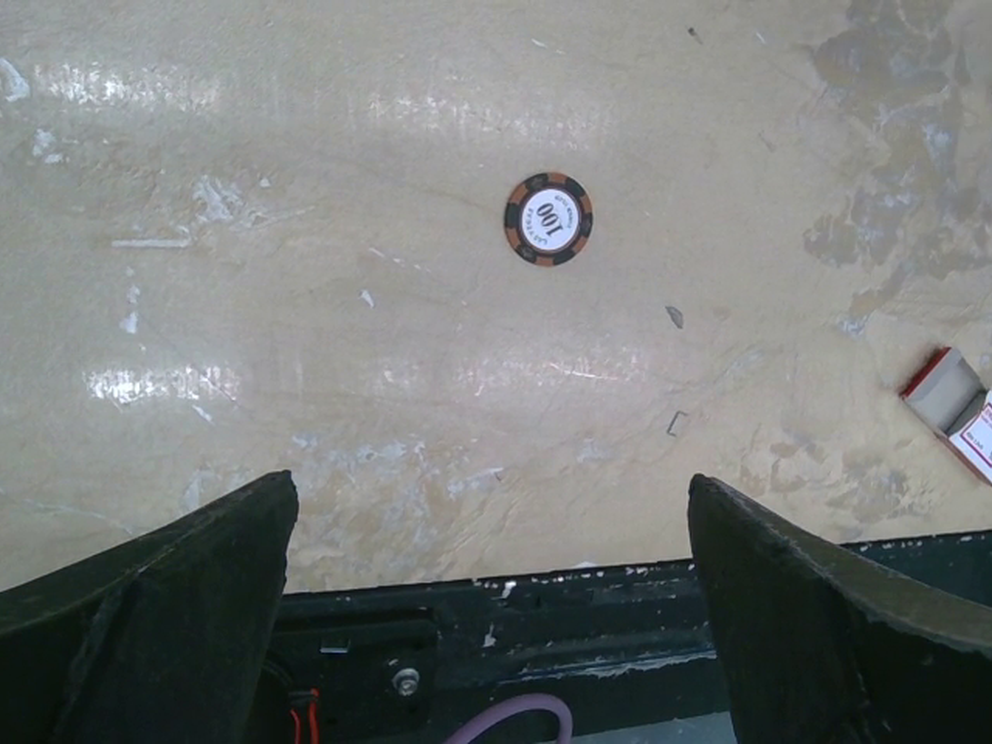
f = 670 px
The arm's lateral step to align the jaws with the box at 949,396 is 26.1 cm right.
The approach depth from the fingertips to the box at 949,396 is about 17.4 cm.
